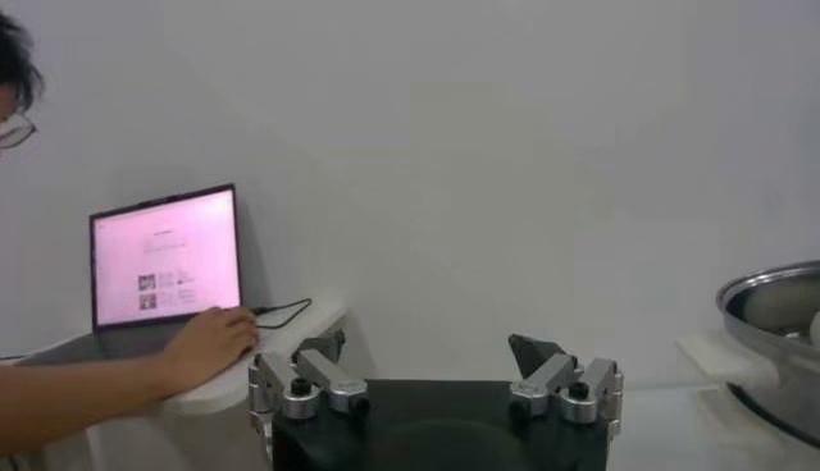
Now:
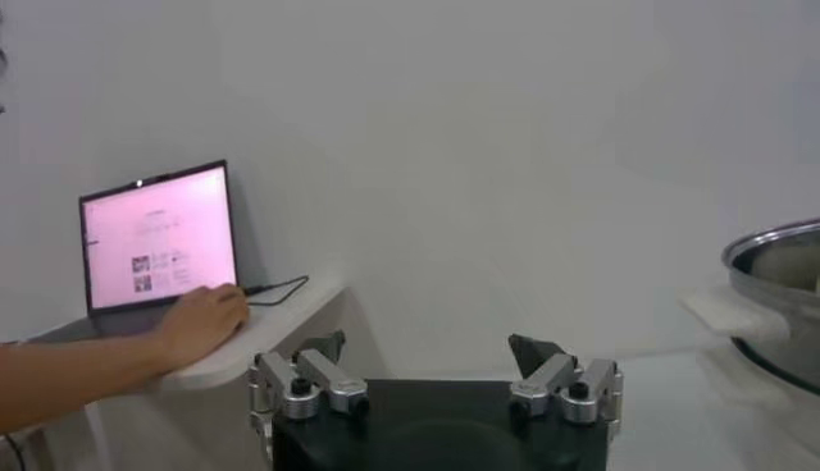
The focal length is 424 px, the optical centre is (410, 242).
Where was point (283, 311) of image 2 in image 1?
[287, 334]
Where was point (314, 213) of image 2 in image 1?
[319, 237]
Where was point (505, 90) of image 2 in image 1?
[508, 123]
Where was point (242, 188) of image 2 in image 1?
[249, 209]
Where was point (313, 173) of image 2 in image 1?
[319, 198]
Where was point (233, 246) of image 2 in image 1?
[238, 267]
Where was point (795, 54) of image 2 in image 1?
[789, 98]
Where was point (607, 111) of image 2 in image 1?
[608, 147]
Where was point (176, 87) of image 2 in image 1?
[189, 111]
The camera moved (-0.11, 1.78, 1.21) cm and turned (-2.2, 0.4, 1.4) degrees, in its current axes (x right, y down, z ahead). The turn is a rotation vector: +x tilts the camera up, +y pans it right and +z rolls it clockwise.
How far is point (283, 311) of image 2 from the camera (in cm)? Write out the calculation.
Same point in image 1: (287, 334)
Lens distortion: small
Without the rotation = (287, 334) rotated by (2.2, -0.4, -1.4) degrees = (287, 320)
Disparity in y = 320 - 311 = 9 px, too small to triangulate
Estimated depth ~ 63.1 cm
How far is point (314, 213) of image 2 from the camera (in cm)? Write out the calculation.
Same point in image 1: (319, 237)
Lens distortion: small
Without the rotation = (319, 237) rotated by (2.2, -0.4, -1.4) degrees = (316, 223)
Disparity in y = 223 - 213 = 10 px
Pixels from centre = 223 - 242 = -19 px
Depth = (focal length * move down - pixels from centre * move ahead) / disparity = (424 * 1.78 - (-19) * 1.21) / 10 = (754.72 - (-22.99)) / 10 = 777.71 / 10 = 77.8 cm
